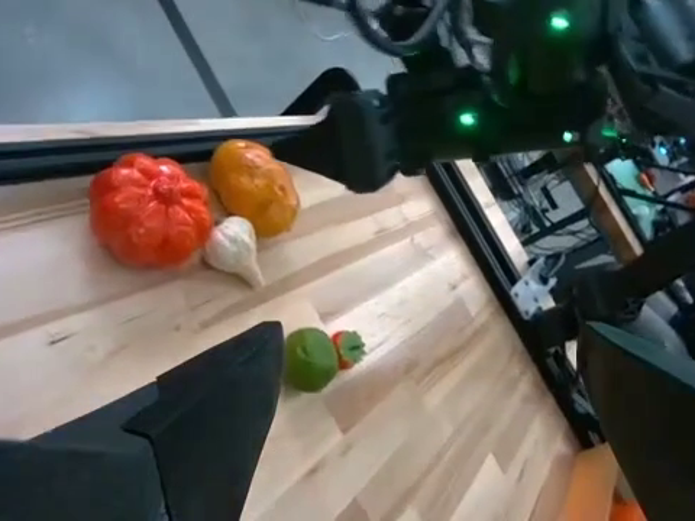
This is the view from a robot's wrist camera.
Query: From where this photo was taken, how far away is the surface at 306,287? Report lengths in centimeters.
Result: 45.5 cm
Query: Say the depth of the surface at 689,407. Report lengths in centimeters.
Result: 6.7 cm
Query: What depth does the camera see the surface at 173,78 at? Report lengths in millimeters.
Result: 1673 mm
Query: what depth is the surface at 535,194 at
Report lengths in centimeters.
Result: 284.1 cm
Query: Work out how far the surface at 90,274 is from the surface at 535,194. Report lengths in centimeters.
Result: 287.8 cm
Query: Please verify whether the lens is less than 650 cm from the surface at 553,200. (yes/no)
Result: yes
